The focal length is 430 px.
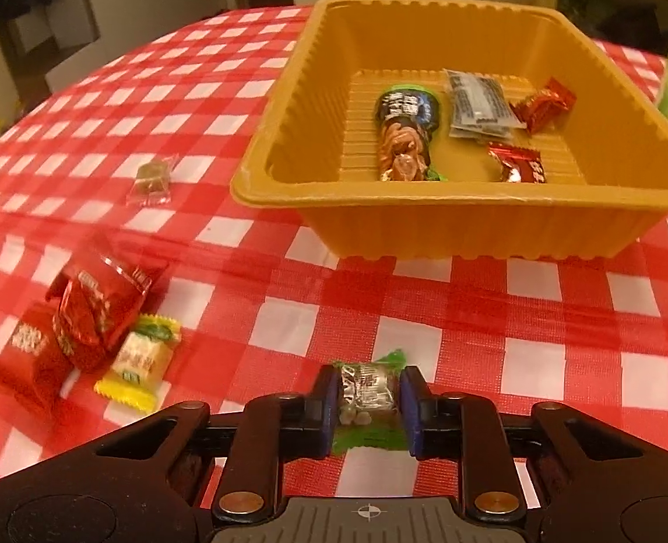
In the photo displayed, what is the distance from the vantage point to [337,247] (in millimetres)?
207

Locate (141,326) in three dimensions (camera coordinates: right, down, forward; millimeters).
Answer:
(-92, 26, 193)

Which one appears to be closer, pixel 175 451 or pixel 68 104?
pixel 175 451

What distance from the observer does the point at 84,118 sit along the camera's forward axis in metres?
0.378

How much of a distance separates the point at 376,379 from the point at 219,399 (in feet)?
0.275

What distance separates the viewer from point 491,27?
31.6 cm

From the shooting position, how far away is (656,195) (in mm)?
139

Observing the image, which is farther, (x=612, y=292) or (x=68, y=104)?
(x=68, y=104)

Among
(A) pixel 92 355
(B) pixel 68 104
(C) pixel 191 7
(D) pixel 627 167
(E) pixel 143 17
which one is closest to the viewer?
(A) pixel 92 355

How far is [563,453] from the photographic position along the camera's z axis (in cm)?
6.2

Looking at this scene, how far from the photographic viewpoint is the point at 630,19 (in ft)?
2.712

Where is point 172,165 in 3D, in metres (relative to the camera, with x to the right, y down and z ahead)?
(-0.116, -0.074, 0.290)

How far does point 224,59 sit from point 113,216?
0.812 feet

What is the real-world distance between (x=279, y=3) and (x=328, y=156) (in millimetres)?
3176

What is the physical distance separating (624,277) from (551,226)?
6.2 centimetres

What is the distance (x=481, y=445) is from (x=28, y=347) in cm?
19.8

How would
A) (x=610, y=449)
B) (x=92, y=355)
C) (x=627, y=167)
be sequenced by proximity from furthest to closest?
(x=627, y=167) → (x=92, y=355) → (x=610, y=449)

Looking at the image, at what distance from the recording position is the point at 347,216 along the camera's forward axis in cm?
17.9

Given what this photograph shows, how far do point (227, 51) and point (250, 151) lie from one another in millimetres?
337

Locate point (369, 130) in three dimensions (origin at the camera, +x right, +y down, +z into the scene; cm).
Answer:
(2.4, -9.8, 29.3)

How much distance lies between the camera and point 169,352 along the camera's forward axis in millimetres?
188

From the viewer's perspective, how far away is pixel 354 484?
0.482 ft

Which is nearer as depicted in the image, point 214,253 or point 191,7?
point 214,253
